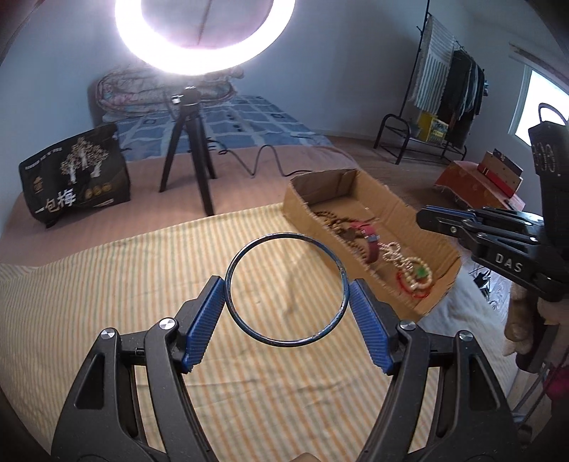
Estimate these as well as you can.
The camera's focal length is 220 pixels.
### Say which is nearer to the lens: point column 435, row 220 or point column 325, row 366.
point column 435, row 220

### Could you check which is nearer to the camera, point column 166, row 247 or point column 160, row 159?
point column 166, row 247

### Find the distance between point column 466, row 156 and the camera. Give it in inches.
about 83.4 in

### what's the real distance point column 325, row 366 to point column 435, row 220
Give it in inches.
about 6.8 in

### Please determine how far apart point column 466, row 156 and point column 160, row 159 are. Give it in inches.
about 130.2 in

### Say the depth of point column 462, row 137. Give it in inches.
about 67.1 in

### what's the real distance point column 462, row 137 to point column 348, row 81
Give it in inches.
about 57.4 in

